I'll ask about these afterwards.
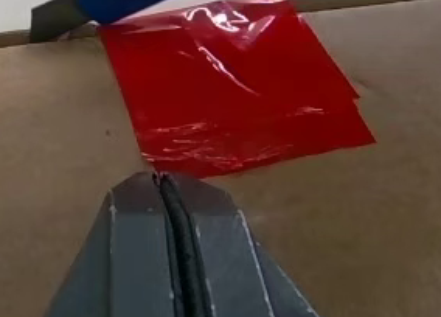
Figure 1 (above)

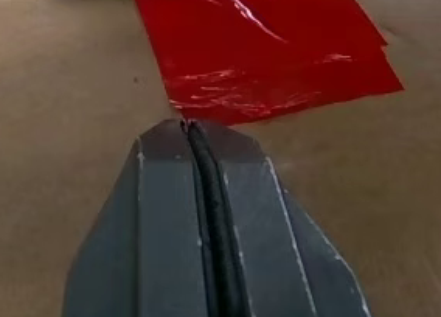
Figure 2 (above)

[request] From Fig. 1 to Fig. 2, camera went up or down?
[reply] down
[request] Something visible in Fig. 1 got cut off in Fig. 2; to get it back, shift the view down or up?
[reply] up
